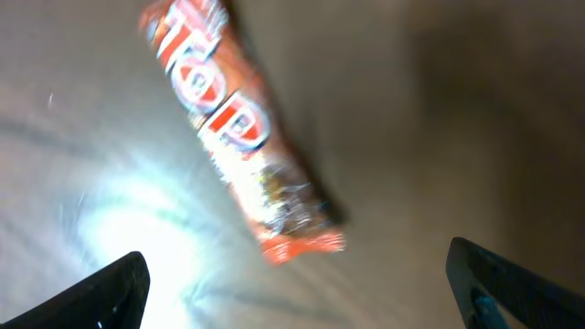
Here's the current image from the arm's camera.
What planar nudge makes the fingers point straight at the small orange packet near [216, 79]? -> About 42 mm left and 45 mm up.
How far ahead, along the approach direction, is the small orange packet from the gripper fingers? -> 101 mm more.
